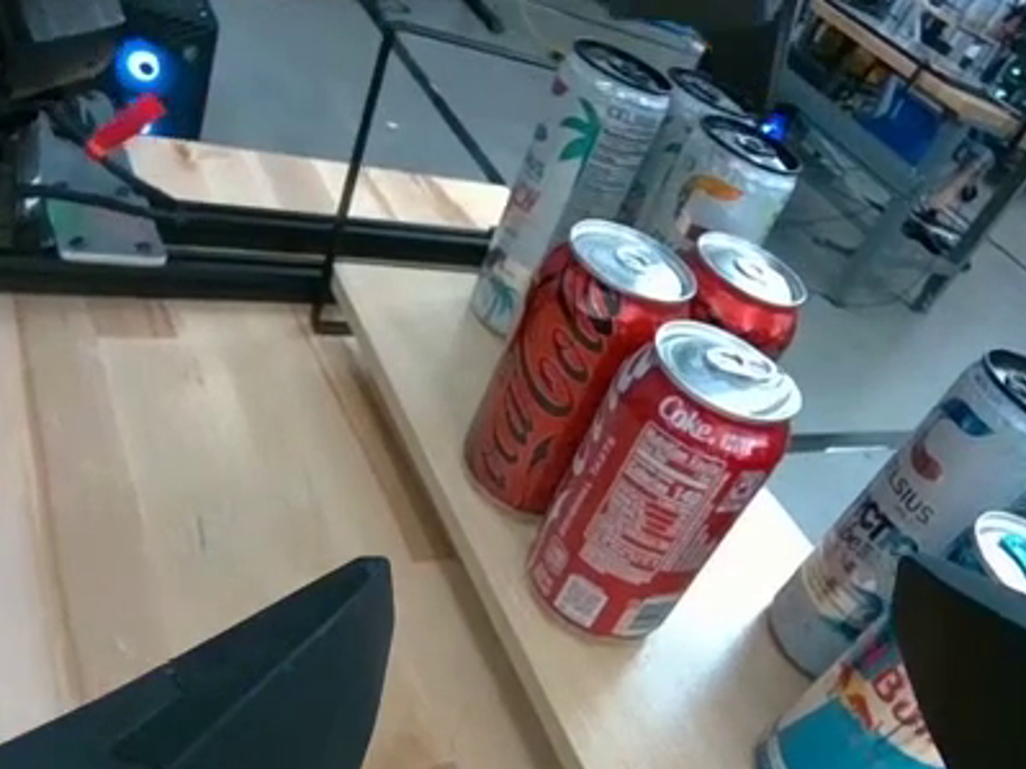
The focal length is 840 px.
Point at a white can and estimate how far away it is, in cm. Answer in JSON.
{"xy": [729, 183], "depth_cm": 40.1}
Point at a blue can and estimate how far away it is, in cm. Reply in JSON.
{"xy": [849, 762], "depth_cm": 28.9}
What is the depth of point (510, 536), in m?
0.365
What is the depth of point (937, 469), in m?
0.316
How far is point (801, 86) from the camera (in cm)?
324.4
